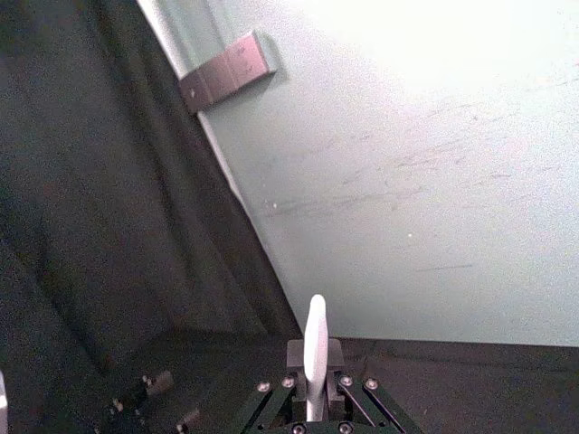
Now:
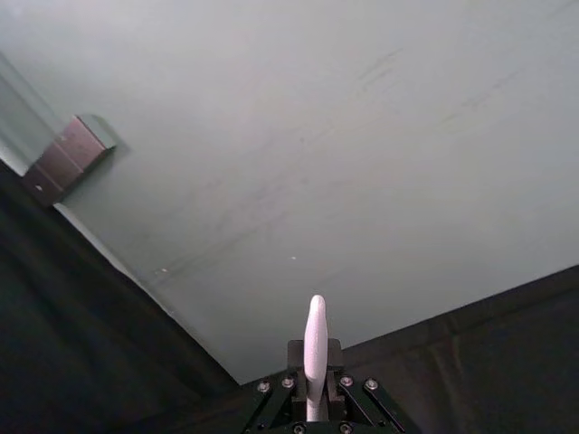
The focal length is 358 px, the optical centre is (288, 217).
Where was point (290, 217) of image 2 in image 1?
[425, 194]
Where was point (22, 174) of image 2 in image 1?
[181, 76]
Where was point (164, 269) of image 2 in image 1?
[275, 205]
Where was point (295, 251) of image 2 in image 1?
[414, 230]
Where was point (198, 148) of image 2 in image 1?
[358, 96]
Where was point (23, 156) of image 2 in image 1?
[188, 60]
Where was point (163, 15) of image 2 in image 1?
out of view
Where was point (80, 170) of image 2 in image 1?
[236, 87]
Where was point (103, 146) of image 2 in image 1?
[266, 69]
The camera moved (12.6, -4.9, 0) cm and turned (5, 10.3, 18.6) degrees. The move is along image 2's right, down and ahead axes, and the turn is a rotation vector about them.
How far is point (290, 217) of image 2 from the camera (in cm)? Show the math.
In image 1: (425, 194)
Lens distortion: small
Corrected for the turn = (425, 194) rotated by (-5, -10.3, -18.6) degrees = (347, 195)
Shift in x = 347 − 290 = 57 px
Pixels from centre = 347 − 288 = 59 px
Depth = (focal length × move right − pixels from centre × move ahead) / shift = (358 × 12.6 − 59 × 0) / 57 = (4510.8 − 0) / 57 = 4510.8 / 57 = 79.1 cm
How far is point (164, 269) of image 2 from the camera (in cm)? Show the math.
In image 1: (275, 205)
Lens distortion: small
Corrected for the turn = (275, 205) rotated by (-5, -10.3, -18.6) degrees = (212, 251)
Shift in x = 212 − 164 = 48 px
Pixels from centre = 212 − 288 = -76 px
Depth = (focal length × move right − pixels from centre × move ahead) / shift = (358 × 12.6 − (-76) × 0) / 48 = (4510.8 − 0) / 48 = 4510.8 / 48 = 94.0 cm
